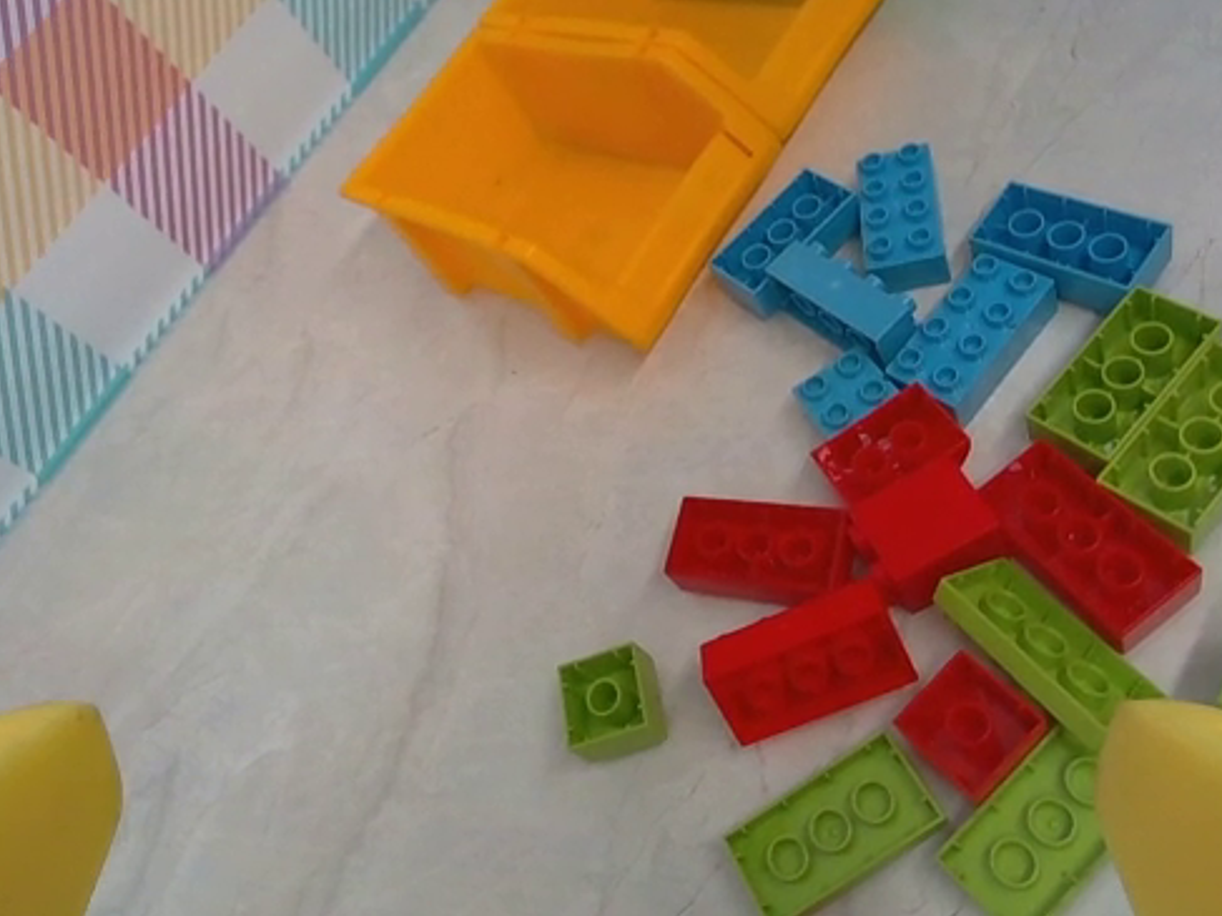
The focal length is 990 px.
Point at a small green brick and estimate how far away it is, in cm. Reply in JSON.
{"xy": [613, 698], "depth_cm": 36.3}
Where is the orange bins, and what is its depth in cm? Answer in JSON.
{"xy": [563, 179], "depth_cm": 54.1}
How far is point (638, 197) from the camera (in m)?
0.508
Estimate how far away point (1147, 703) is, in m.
0.087
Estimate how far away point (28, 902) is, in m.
0.080
